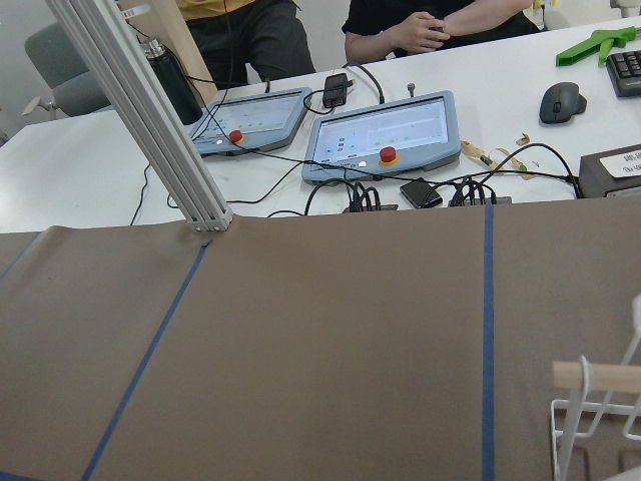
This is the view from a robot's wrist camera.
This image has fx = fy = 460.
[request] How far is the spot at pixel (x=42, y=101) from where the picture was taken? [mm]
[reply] 2313mm
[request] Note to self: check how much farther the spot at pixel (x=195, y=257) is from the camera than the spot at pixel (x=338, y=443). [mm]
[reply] 255mm
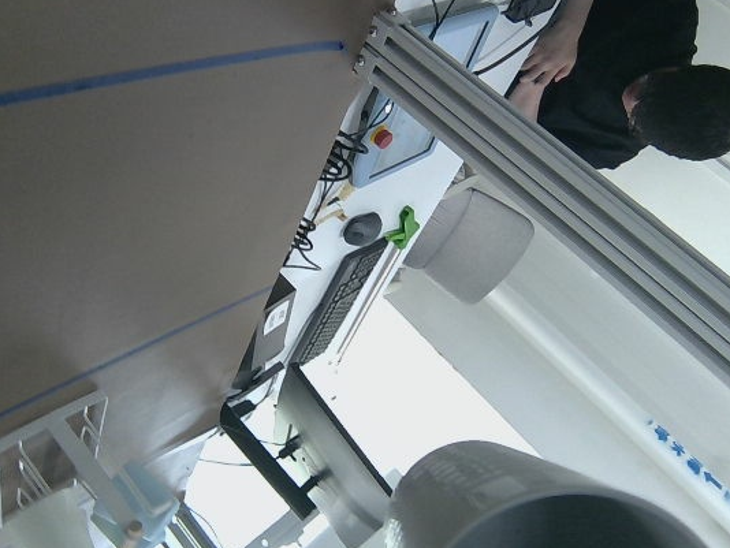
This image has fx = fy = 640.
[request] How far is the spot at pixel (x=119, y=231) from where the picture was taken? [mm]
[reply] 566mm
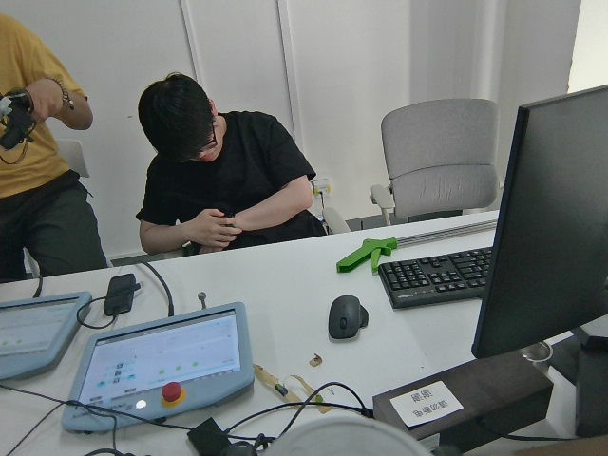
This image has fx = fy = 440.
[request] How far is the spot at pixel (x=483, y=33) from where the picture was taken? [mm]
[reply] 1774mm
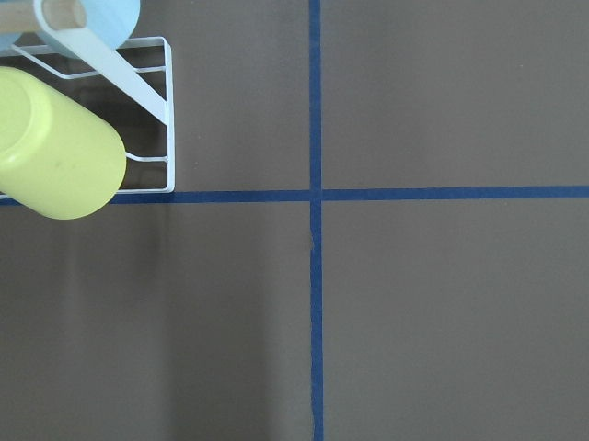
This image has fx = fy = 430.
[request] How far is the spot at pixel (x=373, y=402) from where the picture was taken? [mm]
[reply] 350mm
